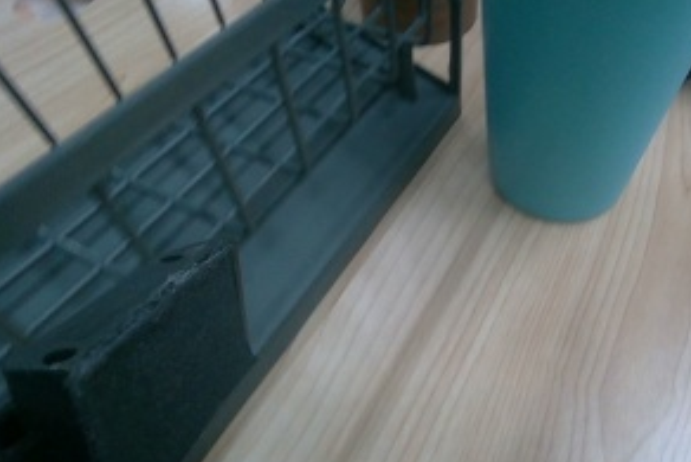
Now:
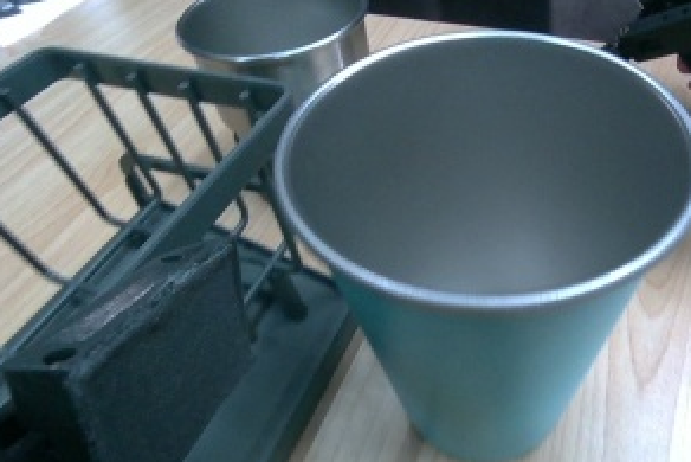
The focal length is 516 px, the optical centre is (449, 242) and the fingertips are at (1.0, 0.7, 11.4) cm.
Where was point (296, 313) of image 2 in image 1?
[410, 96]
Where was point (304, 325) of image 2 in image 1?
[414, 108]
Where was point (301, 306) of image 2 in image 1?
[414, 92]
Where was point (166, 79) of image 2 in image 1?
out of view
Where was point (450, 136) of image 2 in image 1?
out of view
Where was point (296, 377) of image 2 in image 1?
[404, 145]
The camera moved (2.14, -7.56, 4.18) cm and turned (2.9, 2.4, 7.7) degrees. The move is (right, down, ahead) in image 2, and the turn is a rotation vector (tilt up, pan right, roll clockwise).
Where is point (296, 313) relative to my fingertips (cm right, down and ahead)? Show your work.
Same point in image 1: (410, 96)
Lens distortion: small
Corrected for the turn = (410, 96) rotated by (-2.9, -2.4, -7.7) degrees = (372, 131)
Disparity in y = 131 − 313 = -182 px
Pixels from centre = 131 − 242 = -111 px
Depth = (focal length × move down − pixels from centre × move ahead) ÷ disparity = (516 × (-7.56) − (-111) × 4.18) ÷ (-182) = (-3900.96 − (-463.98)) ÷ (-182) = -3436.98 ÷ (-182) = 18.9 cm
Right of the camera = (x − centre x) × depth ÷ focal length = (296 − 449) × 18.9 ÷ 516 = -5.6 cm
Down from the camera = (y − centre y) × depth ÷ focal length = (313 − 242) × 18.9 ÷ 516 = 2.6 cm
Offset = (right, down, depth) − fingertips = (-5.6, 2.6, 18.9) − (1.0, 0.7, 11.4) = (-6.6, 1.9, 7.5) cm
Between the fingers? no
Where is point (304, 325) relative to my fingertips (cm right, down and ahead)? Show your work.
Same point in image 1: (414, 108)
Lens distortion: small
Corrected for the turn = (414, 108) rotated by (-2.9, -2.4, -7.7) degrees = (377, 142)
Disparity in y = 142 − 325 = -183 px
Pixels from centre = 142 − 242 = -100 px
Depth = (focal length × move down − pixels from centre × move ahead) ÷ disparity = (516 × (-7.56) − (-100) × 4.18) ÷ (-183) = (-3900.96 − (-418)) ÷ (-183) = -3482.96 ÷ (-183) = 19.0 cm
Right of the camera = (x − centre x) × depth ÷ focal length = (304 − 449) × 19.0 ÷ 516 = -5.3 cm
Down from the camera = (y − centre y) × depth ÷ focal length = (325 − 242) × 19.0 ÷ 516 = 3.1 cm
Offset = (right, down, depth) − fingertips = (-5.3, 3.1, 19.0) − (1.0, 0.7, 11.4) = (-6.3, 2.4, 7.6) cm
Between the fingers? no
